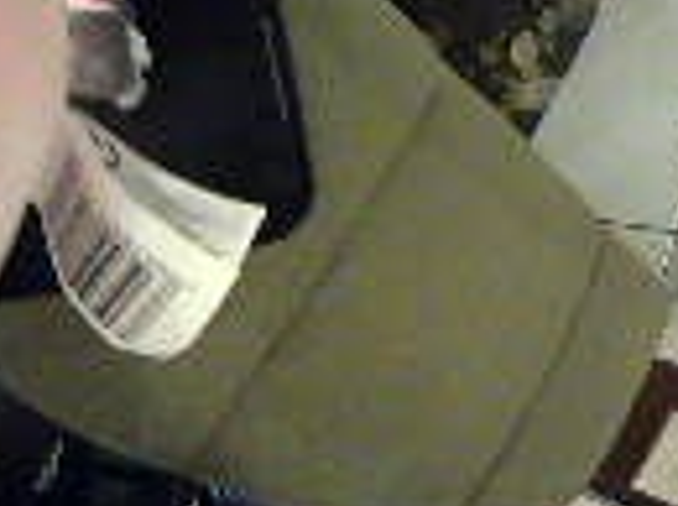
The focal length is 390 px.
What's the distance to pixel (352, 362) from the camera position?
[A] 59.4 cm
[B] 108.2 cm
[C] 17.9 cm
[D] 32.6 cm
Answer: A
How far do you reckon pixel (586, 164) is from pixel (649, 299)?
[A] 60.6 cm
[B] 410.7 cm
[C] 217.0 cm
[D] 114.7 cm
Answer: C
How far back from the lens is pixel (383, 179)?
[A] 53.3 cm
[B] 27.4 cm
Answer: A
